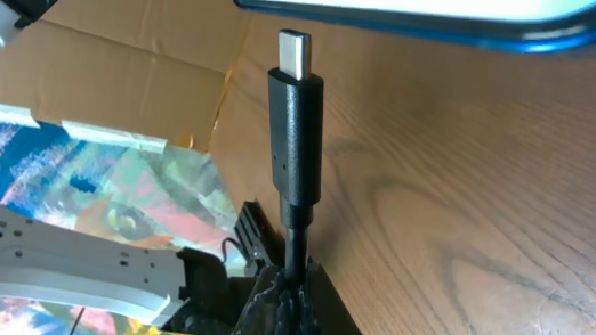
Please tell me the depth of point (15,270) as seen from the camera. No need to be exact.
Point (15,270) sits about 0.28 m away.
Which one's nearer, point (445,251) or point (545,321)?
That's point (545,321).
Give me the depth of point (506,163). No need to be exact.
Point (506,163) sits about 0.28 m away.
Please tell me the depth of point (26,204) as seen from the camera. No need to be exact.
Around 0.85 m.
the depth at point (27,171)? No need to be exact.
It's 0.82 m away.
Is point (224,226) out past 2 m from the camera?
No.
